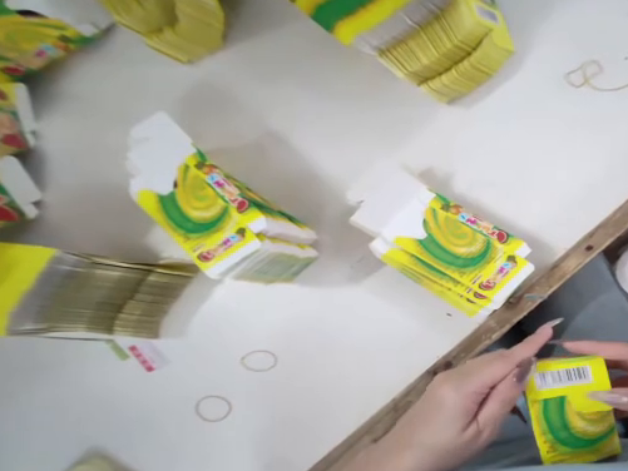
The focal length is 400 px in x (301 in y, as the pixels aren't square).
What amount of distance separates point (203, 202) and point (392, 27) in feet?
0.78

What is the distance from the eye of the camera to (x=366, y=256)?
40.5 cm

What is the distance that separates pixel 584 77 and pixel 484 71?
0.09 meters

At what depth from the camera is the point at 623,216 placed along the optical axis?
0.28m

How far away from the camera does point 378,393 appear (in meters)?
0.37

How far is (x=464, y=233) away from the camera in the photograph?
33.8 centimetres

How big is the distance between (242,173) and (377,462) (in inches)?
14.35

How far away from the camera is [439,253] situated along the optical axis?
0.34 metres

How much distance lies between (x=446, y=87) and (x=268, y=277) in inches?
10.52

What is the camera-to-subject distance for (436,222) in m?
0.35

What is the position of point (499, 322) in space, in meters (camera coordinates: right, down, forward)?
(0.145, 0.092, 0.304)

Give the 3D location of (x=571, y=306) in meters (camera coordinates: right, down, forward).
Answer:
(0.233, 0.082, 0.323)

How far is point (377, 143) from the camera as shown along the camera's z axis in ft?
1.35

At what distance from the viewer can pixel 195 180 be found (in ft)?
1.32

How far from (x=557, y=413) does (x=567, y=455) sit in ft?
0.12

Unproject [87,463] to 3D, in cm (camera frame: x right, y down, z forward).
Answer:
(-21.9, 30.7, 48.1)

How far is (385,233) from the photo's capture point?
37.1 centimetres

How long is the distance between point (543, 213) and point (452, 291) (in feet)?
0.43
